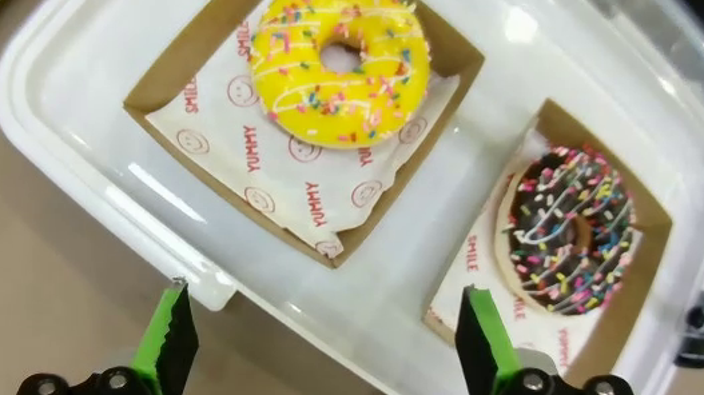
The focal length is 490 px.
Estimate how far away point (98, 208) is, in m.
0.218
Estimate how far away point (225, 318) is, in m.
0.243
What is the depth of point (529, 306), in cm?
25.3
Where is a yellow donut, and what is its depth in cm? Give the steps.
Location: (330, 108)
Endpoints: (251, 61), (429, 61)
Size in pixels = 429 - 251 = 178 px
True size: about 8.9 cm
Distance = focal length * true size / size in pixels = 490 * 8.9 / 178 = 24.5 cm
